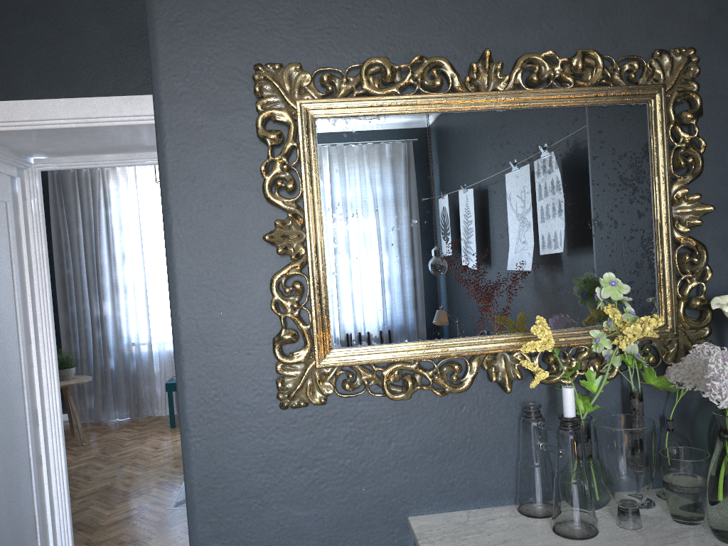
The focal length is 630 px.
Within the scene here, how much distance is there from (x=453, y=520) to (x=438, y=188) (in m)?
0.76

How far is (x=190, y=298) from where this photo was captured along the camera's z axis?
141 cm

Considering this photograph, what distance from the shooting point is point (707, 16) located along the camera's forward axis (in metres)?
1.52

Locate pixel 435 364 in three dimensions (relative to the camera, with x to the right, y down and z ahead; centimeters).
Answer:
(16, 19, 144)

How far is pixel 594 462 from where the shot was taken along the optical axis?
1.45 m

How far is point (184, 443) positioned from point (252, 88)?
2.67 ft

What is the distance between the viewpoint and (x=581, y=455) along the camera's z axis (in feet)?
4.31

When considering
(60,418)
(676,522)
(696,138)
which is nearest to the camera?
(676,522)

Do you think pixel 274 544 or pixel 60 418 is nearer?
pixel 274 544

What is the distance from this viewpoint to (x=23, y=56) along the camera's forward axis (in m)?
2.43

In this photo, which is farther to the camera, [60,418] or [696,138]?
[60,418]

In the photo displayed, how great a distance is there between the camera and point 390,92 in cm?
141

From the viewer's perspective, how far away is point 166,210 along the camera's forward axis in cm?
140

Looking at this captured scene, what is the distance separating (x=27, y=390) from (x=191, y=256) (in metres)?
2.29

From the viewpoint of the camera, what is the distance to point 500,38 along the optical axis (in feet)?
4.82

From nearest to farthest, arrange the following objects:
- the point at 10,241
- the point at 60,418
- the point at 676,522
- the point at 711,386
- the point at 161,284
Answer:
the point at 711,386, the point at 676,522, the point at 10,241, the point at 60,418, the point at 161,284

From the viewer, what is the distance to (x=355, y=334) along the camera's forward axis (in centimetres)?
143

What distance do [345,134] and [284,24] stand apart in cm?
28

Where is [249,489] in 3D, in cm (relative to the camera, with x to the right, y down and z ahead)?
(-26, 47, 144)

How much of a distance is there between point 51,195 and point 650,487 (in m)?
6.89

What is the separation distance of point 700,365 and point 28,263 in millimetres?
3129

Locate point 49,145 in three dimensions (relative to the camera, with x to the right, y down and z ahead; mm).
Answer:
(-1506, -659, 3017)

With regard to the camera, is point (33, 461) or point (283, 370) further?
point (33, 461)
